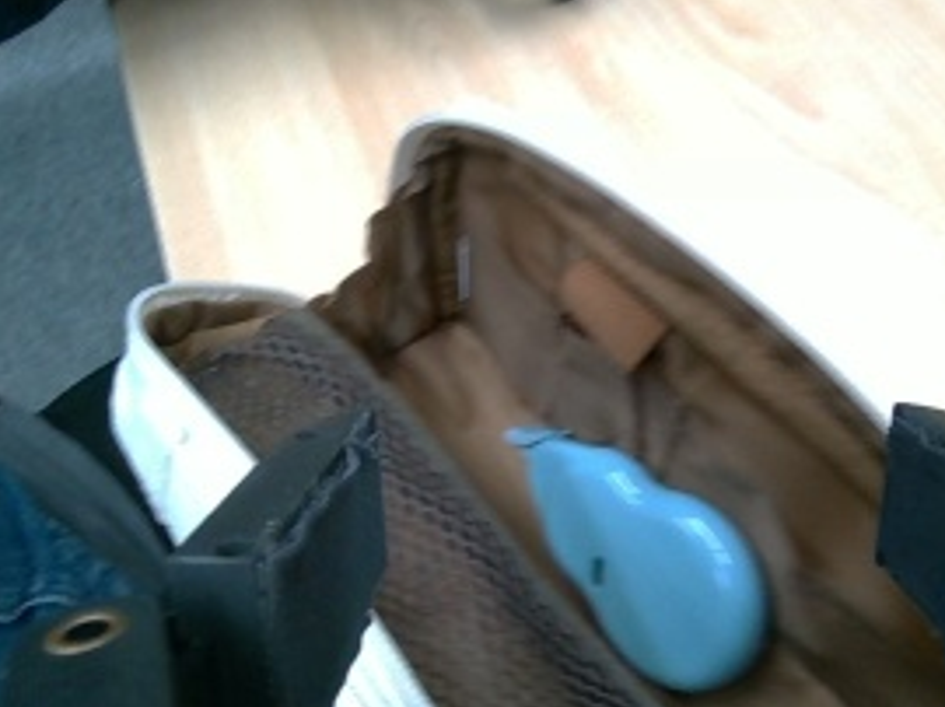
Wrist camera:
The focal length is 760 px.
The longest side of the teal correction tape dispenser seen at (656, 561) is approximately 73 mm.
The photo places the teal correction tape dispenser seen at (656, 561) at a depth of 190 mm.
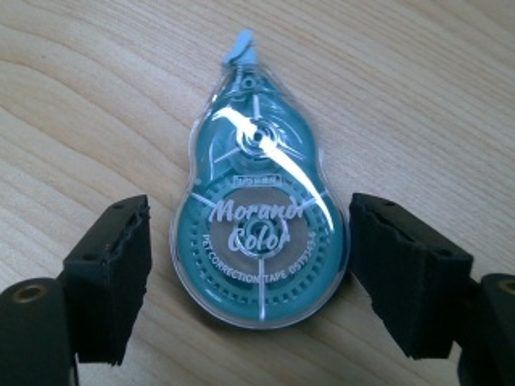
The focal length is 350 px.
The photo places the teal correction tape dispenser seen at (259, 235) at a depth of 94 mm.
